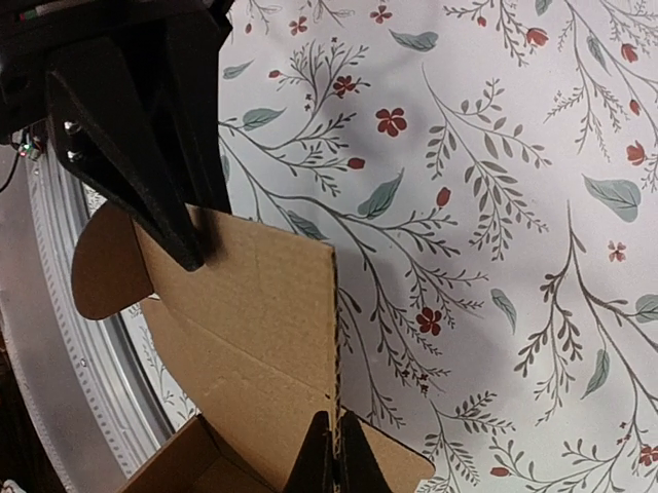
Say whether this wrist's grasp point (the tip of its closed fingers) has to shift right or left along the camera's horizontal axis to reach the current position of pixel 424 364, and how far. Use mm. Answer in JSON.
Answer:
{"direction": "right", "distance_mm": 48}

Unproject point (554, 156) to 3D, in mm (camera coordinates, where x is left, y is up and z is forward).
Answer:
(-107, 42, 141)

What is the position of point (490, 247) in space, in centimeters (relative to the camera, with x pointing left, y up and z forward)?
(-7.7, -0.1, 15.6)

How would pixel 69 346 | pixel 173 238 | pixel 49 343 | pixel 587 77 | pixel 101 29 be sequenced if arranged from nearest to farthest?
pixel 101 29 → pixel 173 238 → pixel 587 77 → pixel 69 346 → pixel 49 343

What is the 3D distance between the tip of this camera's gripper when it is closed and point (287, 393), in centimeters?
5.0

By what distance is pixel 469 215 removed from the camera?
0.160 meters

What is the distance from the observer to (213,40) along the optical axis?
9.6cm

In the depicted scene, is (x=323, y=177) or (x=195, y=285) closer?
(x=195, y=285)

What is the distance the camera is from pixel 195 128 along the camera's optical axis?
0.096 meters

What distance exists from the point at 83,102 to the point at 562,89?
0.195 metres

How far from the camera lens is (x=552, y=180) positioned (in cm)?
14.2

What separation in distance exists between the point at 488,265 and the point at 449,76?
97 mm

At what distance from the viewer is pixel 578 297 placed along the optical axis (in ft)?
0.455

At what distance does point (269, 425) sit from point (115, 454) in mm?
323

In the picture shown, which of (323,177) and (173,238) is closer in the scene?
(173,238)

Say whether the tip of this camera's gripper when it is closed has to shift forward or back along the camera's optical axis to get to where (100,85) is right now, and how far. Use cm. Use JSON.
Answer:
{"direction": "back", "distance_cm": 1.9}

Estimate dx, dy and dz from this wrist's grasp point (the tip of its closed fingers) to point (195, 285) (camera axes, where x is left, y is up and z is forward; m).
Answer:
(0.059, 0.036, 0.049)

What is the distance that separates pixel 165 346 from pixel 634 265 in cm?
27.2

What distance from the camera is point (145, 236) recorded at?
15.4 centimetres

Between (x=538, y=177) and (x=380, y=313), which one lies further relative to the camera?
(x=380, y=313)

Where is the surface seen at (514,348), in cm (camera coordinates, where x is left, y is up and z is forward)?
(-9.1, -5.1, 15.2)

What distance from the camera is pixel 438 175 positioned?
165 mm

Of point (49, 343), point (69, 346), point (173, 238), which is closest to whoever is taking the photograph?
point (173, 238)

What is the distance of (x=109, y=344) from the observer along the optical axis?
29.7 cm

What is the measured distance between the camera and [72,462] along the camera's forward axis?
41.3 centimetres

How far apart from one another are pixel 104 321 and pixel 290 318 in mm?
289
